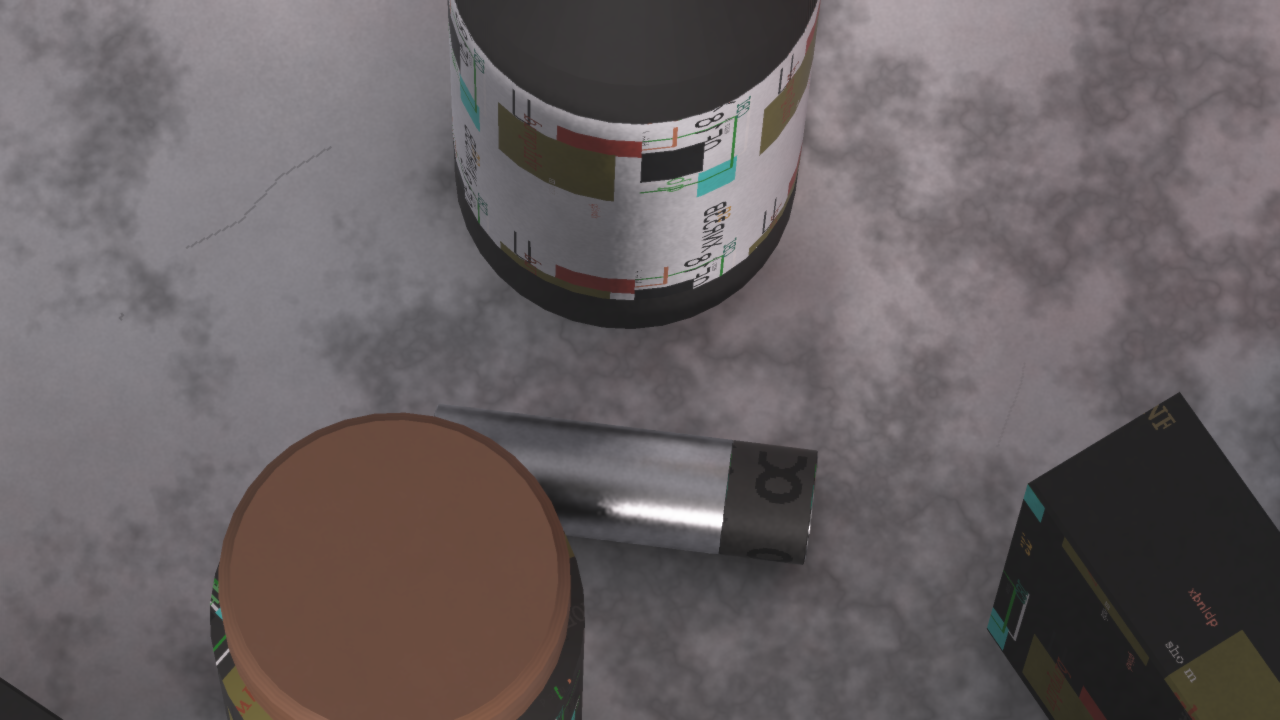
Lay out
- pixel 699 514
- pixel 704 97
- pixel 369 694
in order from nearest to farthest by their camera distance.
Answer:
1. pixel 369 694
2. pixel 704 97
3. pixel 699 514

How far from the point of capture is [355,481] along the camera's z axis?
2.572 ft

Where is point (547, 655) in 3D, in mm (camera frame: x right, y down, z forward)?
(-15, 46, 776)

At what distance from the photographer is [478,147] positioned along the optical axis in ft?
2.88

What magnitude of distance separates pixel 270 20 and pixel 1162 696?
0.23 meters

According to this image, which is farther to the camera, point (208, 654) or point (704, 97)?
point (208, 654)

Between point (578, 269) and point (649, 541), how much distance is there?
0.05 meters

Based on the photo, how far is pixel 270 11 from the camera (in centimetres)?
94.2

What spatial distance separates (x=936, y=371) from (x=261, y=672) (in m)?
0.19

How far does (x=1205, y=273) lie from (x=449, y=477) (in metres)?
0.20

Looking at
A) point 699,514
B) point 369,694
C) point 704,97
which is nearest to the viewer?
point 369,694

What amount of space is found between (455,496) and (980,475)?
0.518 feet

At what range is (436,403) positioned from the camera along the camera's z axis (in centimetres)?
91.4

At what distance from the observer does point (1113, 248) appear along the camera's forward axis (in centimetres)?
92.8

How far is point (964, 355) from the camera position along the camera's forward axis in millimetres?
920

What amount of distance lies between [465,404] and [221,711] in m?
0.07

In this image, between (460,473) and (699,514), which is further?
(699,514)

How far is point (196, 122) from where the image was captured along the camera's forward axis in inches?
36.74

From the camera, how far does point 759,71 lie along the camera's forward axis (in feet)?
2.72

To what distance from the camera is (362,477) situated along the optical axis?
30.87 inches

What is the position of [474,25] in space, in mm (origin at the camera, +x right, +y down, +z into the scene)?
(-28, -56, 829)

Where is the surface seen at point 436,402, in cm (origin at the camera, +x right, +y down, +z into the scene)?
(-3.8, 0.8, 91.4)

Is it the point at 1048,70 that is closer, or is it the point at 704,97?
the point at 704,97
